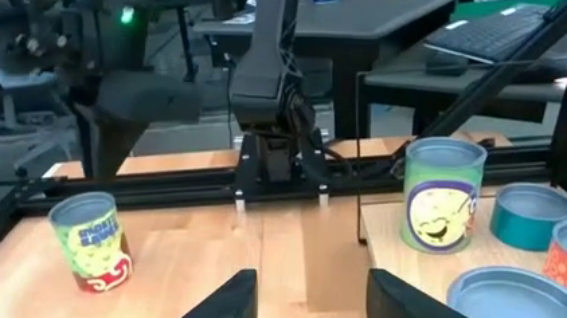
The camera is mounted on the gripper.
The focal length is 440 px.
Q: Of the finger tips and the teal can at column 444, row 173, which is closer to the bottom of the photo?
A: the finger tips
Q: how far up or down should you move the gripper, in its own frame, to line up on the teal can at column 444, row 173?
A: 36 millimeters down
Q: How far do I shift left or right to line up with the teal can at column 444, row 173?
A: 128 millimeters right
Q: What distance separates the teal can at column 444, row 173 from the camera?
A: 346 millimeters
